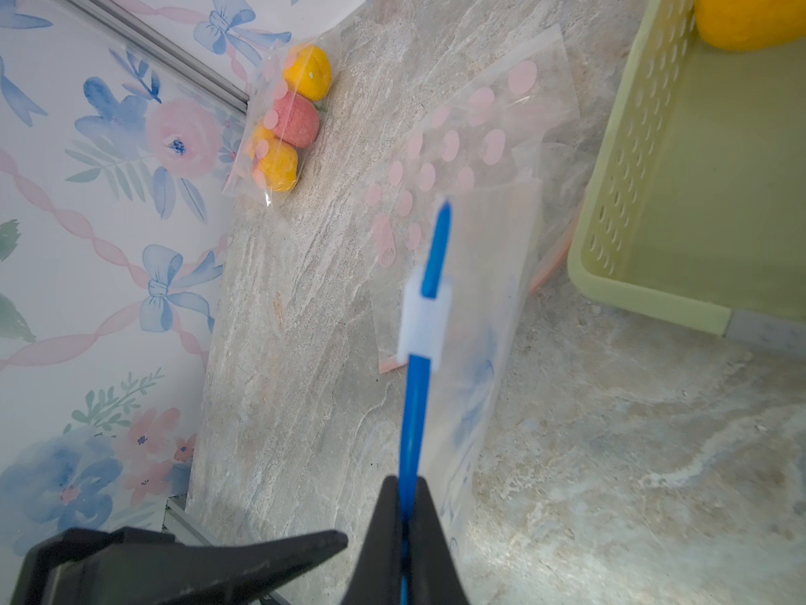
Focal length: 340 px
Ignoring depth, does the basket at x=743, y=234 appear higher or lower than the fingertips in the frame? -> higher
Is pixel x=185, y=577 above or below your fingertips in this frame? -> below
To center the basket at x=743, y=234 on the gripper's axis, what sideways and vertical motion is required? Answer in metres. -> right 0.195 m, up 0.033 m
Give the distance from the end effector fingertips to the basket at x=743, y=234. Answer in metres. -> about 0.238 m
